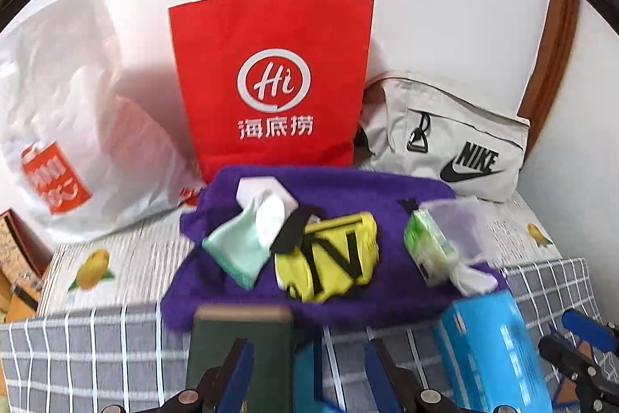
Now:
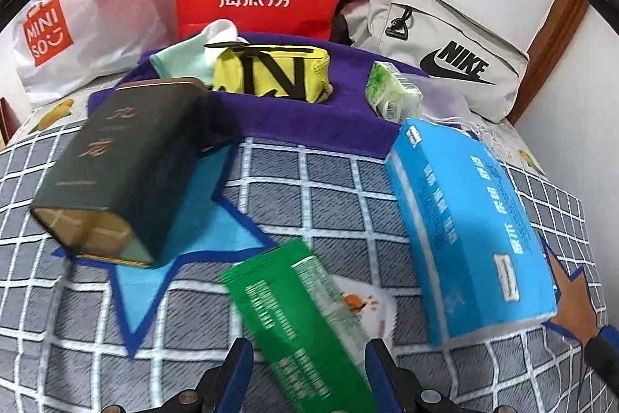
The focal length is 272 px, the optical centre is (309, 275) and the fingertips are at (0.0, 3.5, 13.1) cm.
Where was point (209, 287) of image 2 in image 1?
out of view
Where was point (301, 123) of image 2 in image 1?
[369, 319]
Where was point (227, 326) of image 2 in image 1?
out of view
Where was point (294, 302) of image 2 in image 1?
out of view
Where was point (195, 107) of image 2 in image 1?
[291, 337]
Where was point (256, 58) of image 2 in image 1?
[314, 242]
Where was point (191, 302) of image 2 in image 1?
out of view
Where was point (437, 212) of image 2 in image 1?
[476, 390]
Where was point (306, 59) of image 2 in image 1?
[357, 232]
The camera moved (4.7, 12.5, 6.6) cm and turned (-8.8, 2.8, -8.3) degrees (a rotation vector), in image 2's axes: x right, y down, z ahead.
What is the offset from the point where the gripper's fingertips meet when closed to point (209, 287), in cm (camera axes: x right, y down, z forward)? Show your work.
Same point in image 1: out of view, so can't triangulate
Depth by eye ≈ 14.5 cm
Right of the camera ≈ -5.6 cm
Down from the camera ≈ 0.7 cm
Offset = (right, down, depth) - fingertips = (-5.6, 0.7, 14.5) - (0.0, 3.5, 13.1) = (-5.6, -2.8, 1.4) cm
Between the fingers? no
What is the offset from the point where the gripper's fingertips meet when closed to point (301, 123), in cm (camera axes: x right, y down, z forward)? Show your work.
Same point in image 1: (369, 319)
Lens distortion: too large to triangulate
Depth by eye ≈ 18.6 cm
Right of the camera ≈ -0.6 cm
Down from the camera ≈ -11.8 cm
Offset = (right, down, depth) - fingertips = (-0.6, -11.8, 18.6) - (0.0, 3.5, 13.1) = (-0.6, -15.3, 5.5) cm
Between the fingers? no
